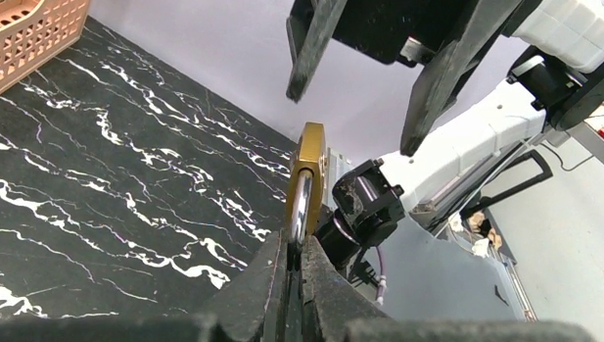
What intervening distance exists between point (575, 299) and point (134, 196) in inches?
107.69

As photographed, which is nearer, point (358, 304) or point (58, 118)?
point (358, 304)

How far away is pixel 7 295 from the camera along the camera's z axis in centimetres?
32.3

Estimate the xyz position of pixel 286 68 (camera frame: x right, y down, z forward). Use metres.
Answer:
(-0.028, -0.179, 0.752)

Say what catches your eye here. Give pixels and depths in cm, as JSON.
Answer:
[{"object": "brass padlock", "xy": [317, 174], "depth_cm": 14.9}]

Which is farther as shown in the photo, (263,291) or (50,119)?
(50,119)

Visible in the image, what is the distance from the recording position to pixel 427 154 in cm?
51.1

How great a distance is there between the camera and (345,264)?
56.8cm

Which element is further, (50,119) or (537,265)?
(537,265)

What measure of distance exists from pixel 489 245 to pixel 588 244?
6.640 feet

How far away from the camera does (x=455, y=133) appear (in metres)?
0.511

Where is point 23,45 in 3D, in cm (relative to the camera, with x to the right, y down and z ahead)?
(-30.6, -13.7, 46.5)

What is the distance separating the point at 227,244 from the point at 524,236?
2.994 meters

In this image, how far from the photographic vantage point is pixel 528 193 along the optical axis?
3119mm

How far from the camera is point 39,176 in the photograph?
41.8cm

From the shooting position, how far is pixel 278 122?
2.628 ft

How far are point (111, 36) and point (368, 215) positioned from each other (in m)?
0.497

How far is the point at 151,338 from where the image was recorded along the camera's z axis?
0.032 m
